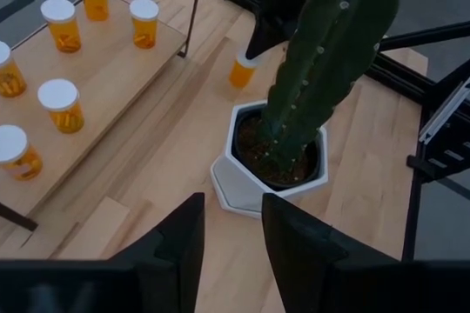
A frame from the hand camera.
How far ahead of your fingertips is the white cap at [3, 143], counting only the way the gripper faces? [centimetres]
19.3 centimetres
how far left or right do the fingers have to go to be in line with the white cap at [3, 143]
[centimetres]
left by 23.7 centimetres
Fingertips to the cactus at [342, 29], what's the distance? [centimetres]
15.8 centimetres
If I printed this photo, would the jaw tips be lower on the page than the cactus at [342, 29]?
yes
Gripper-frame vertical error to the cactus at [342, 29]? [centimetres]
up by 7.4 centimetres
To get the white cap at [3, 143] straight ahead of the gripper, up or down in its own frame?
down
